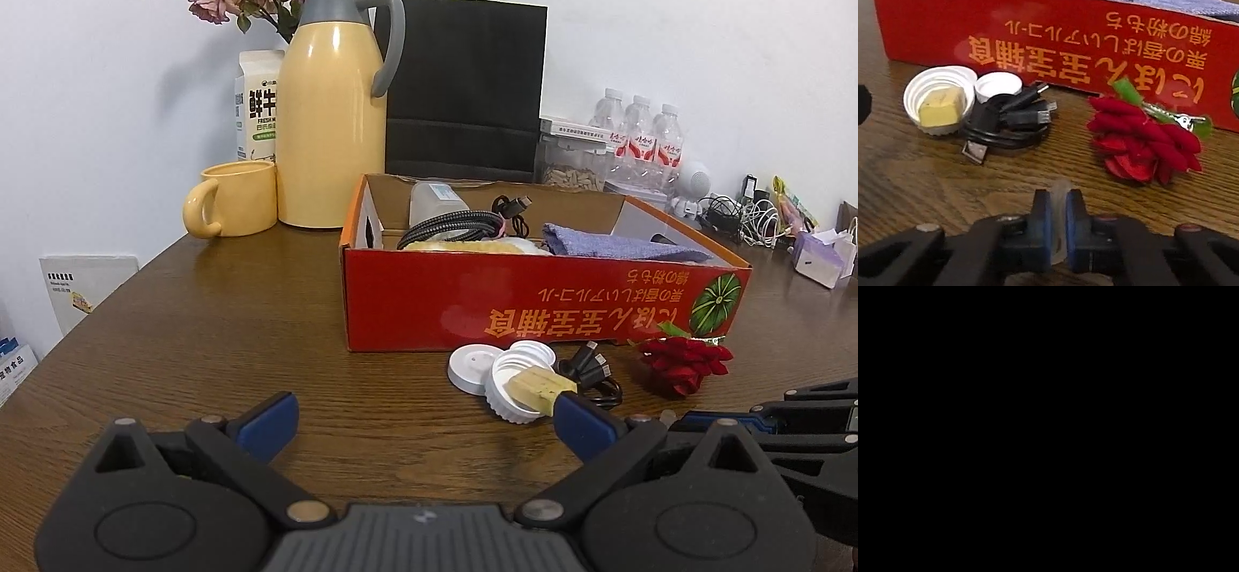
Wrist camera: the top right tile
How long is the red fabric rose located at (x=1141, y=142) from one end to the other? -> 5.3 cm
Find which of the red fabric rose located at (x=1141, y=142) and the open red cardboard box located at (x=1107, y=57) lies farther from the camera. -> the open red cardboard box
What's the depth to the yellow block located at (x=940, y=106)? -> 19.4 cm
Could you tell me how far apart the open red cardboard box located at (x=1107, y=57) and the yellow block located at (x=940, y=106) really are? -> 9.9 cm
